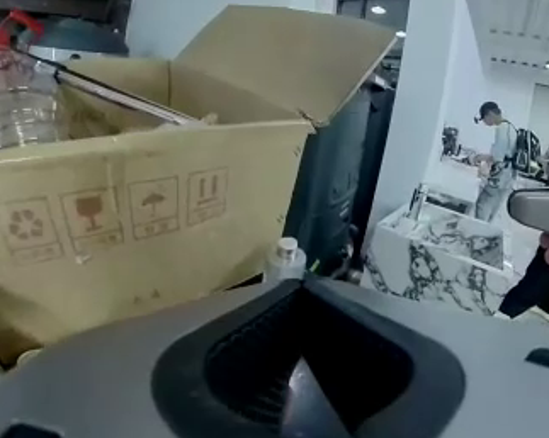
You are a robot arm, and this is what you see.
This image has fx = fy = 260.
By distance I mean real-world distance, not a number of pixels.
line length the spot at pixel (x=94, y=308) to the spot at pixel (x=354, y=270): 128.6 cm.
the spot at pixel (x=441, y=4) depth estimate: 78.6 cm.
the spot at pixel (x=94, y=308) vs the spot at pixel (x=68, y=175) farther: The spot at pixel (x=94, y=308).
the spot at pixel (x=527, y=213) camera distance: 14.2 cm.
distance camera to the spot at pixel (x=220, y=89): 50.4 cm.
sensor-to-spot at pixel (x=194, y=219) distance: 30.6 cm.
